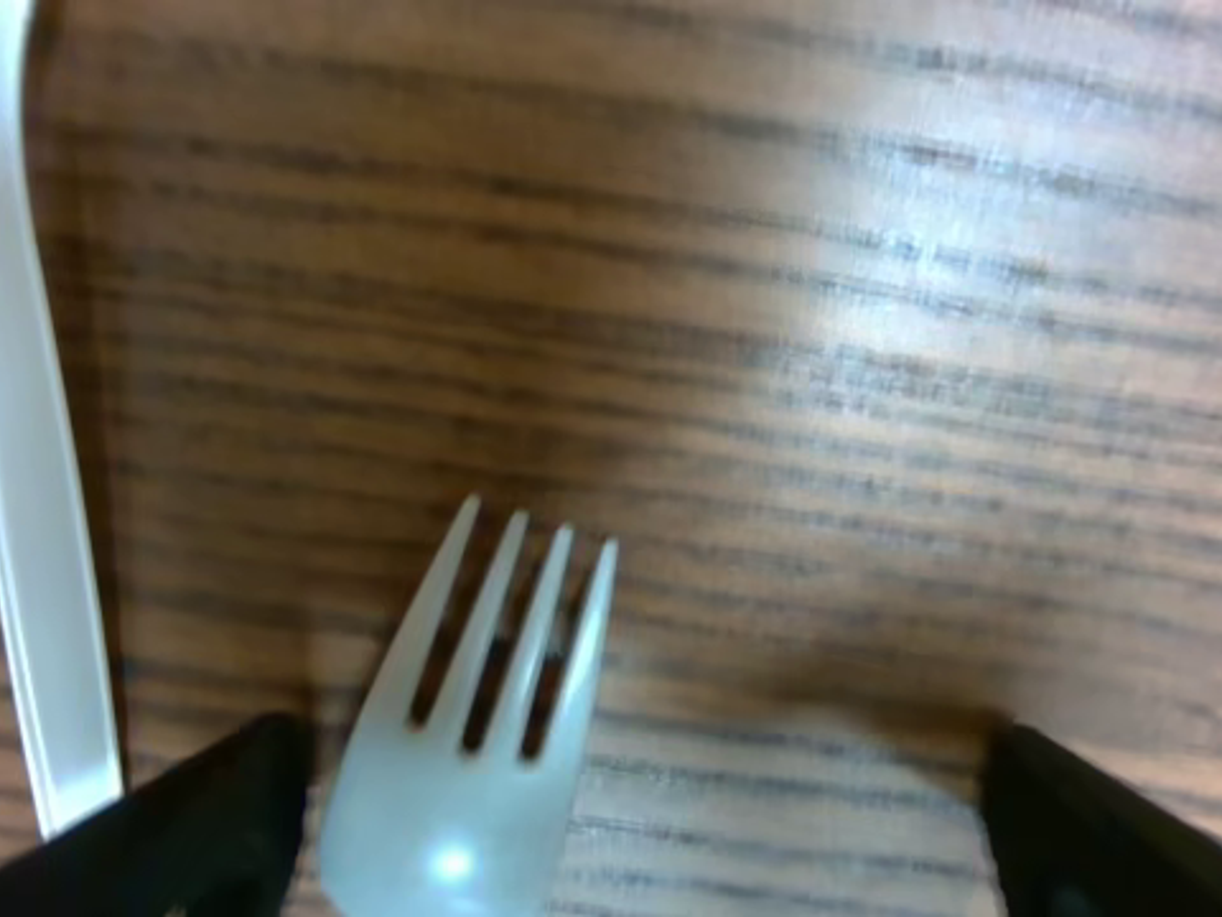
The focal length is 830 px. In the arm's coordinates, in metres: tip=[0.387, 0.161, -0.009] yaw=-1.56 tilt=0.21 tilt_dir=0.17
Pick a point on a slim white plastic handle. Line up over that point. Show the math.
Slim white plastic handle: pixel (24, 462)
Where the gripper would land: (642, 739)
Offset right in the image: about -0.069 m
Offset up in the image: about 0.033 m
Image right, in the arm's axes = (cos(yaw), sin(yaw)) = (cos(-1.56), sin(-1.56)) = (0.011, -1.000)
Image up, in the arm's axes = (-sin(yaw), cos(yaw)) = (1.000, 0.011)
Move = offset right * image right + offset up * image up = -0.069 * (0.011, -1.000) + 0.033 * (1.000, 0.011) = (0.032, 0.069) m
Target = tip + move = (0.387, 0.161) + (0.032, 0.069) = (0.419, 0.230) m
Length of the move = sqrt(0.032^2 + 0.069^2) = 0.076 m
Lined up before moving (within 0.02 m)? 0.076 >= 0.02, so no
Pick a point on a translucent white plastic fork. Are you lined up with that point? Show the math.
Translucent white plastic fork: pixel (456, 742)
Where the gripper would land: (642, 739)
Offset right in the image: about -0.021 m
Offset up in the image: about 0.002 m
Image right, in the arm's axes = (cos(yaw), sin(yaw)) = (cos(-1.56), sin(-1.56)) = (0.011, -1.000)
Image up, in the arm's axes = (-sin(yaw), cos(yaw)) = (1.000, 0.011)
Move = offset right * image right + offset up * image up = -0.021 * (0.011, -1.000) + 0.002 * (1.000, 0.011) = (0.002, 0.021) m
Target = tip + move = (0.387, 0.161) + (0.002, 0.021) = (0.389, 0.182) m
Length of the move = sqrt(0.002^2 + 0.021^2) = 0.021 m
Lined up (within 0.02 m)? 0.021 >= 0.02, so no
